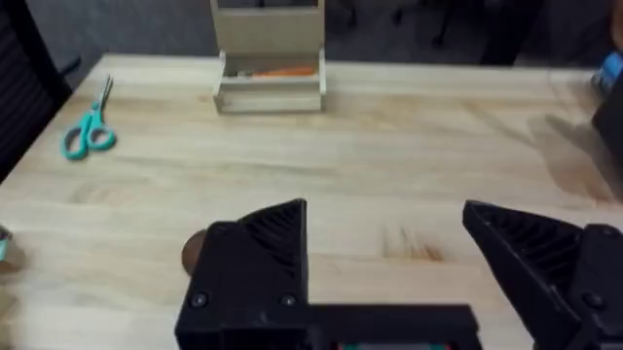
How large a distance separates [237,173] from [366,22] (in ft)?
7.702

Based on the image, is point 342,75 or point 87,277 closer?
point 87,277

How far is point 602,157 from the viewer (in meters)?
0.517

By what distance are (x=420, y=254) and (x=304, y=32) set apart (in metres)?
0.413

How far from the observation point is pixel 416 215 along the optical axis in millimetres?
467

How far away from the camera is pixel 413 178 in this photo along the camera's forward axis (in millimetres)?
505

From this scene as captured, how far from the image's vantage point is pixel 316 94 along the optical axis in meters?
0.609

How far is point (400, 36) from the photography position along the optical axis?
7.847 ft

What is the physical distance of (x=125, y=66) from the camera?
0.708 m

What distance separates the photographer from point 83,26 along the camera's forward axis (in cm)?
260.5

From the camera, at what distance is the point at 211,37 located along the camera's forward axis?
2.476 metres

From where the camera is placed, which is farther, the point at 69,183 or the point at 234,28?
the point at 234,28

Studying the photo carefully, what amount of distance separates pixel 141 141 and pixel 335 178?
1.047 feet

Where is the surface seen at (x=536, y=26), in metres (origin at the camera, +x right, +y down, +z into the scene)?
(1.555, -1.036, 2.414)

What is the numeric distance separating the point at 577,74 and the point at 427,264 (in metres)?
0.504

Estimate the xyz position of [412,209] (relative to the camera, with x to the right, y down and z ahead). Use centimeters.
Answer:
(13.8, 4.1, 47.3)

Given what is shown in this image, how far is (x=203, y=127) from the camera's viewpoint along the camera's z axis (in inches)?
23.08

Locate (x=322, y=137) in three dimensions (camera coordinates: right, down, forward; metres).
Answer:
(0.022, -0.065, 0.562)

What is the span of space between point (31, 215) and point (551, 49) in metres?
2.738

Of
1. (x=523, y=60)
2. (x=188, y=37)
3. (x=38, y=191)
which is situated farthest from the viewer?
(x=188, y=37)

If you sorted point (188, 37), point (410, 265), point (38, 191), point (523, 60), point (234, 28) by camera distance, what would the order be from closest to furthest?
point (410, 265) < point (38, 191) < point (234, 28) < point (523, 60) < point (188, 37)

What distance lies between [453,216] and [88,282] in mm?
462
